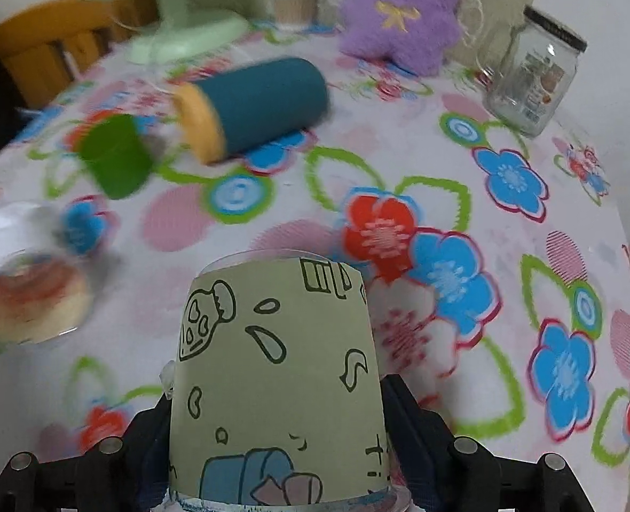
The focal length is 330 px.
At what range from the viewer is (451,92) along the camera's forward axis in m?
0.32

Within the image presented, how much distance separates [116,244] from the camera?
0.19 meters

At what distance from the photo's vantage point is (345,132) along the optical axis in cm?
26.1

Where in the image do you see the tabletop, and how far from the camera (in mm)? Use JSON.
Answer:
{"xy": [476, 186], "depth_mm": 243}

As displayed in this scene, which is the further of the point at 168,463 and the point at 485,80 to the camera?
the point at 485,80

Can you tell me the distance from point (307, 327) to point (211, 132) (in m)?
0.17

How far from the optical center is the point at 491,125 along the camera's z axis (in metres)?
0.30

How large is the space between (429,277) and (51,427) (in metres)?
0.25

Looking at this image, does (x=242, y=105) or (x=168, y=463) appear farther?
(x=242, y=105)

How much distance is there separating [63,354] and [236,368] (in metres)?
0.17

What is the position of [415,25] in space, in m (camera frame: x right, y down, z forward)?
(0.112, -0.252, 0.280)

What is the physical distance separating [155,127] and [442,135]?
259mm

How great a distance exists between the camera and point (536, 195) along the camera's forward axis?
24.9cm

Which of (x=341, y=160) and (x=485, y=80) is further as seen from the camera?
(x=485, y=80)

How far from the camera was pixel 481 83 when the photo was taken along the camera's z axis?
353 millimetres

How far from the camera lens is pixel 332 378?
0.229ft

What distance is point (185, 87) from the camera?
197mm

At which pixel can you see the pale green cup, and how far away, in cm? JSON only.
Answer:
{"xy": [277, 373], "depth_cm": 6.6}

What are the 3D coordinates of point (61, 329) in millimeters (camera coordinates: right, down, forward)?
(-159, 42, 157)
